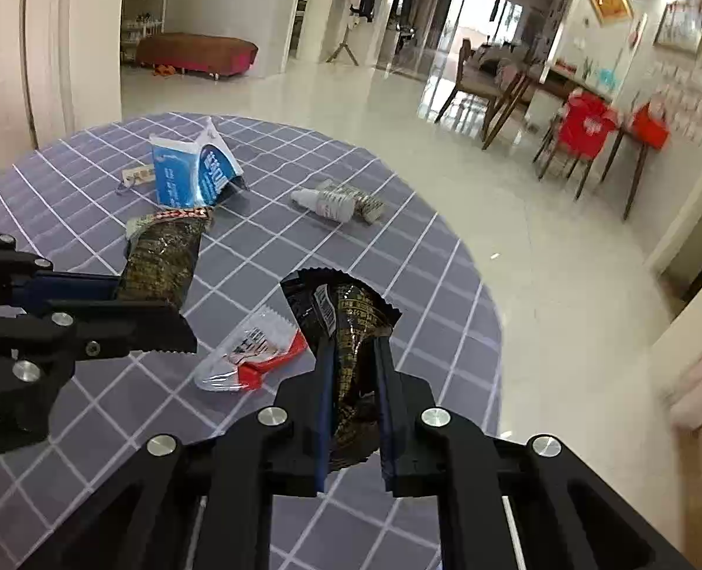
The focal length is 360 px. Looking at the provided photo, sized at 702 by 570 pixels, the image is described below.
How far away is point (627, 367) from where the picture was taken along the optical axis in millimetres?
1229

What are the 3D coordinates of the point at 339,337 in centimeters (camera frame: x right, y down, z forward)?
(-0.4, 1.8, 12.5)

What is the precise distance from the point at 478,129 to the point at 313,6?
228.3 centimetres

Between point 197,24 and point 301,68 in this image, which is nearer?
point 197,24

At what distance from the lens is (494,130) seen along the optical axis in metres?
2.46

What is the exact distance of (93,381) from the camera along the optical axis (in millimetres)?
172

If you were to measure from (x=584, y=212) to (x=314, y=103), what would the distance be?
7.333 feet

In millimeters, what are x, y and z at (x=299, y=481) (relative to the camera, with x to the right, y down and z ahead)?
(-11, 44, 71)

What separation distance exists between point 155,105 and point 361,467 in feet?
9.57

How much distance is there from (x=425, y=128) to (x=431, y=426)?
291.9 centimetres

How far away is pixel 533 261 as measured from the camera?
1620 millimetres

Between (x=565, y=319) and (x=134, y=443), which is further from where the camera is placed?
(x=565, y=319)

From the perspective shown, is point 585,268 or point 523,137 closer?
point 585,268

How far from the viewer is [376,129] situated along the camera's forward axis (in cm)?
240.6

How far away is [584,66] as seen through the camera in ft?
9.71

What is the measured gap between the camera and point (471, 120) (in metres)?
3.06

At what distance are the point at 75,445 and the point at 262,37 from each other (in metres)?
3.48

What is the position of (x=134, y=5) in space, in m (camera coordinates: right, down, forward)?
(-2.346, -2.969, 2.451)

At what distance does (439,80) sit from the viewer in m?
3.95

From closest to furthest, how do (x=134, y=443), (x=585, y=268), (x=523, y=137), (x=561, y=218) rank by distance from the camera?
1. (x=134, y=443)
2. (x=585, y=268)
3. (x=561, y=218)
4. (x=523, y=137)

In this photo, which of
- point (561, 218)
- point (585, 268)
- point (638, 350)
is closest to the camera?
point (638, 350)

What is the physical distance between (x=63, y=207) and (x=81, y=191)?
0.03 meters

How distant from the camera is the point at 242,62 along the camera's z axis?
2.60 meters
